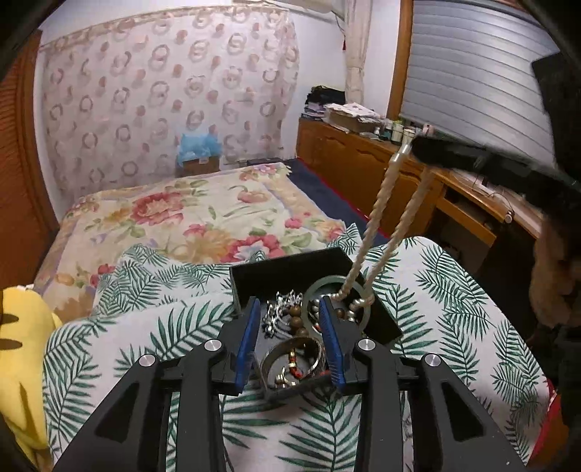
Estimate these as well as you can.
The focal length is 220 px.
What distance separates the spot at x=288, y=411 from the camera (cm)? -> 16.2 cm
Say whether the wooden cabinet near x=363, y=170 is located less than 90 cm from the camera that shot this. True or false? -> False
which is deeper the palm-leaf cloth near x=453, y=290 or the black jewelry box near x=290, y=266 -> The palm-leaf cloth
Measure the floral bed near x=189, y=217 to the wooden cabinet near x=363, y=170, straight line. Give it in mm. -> 1235 mm
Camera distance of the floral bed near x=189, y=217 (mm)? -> 860 mm
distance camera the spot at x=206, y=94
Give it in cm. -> 144.0 cm
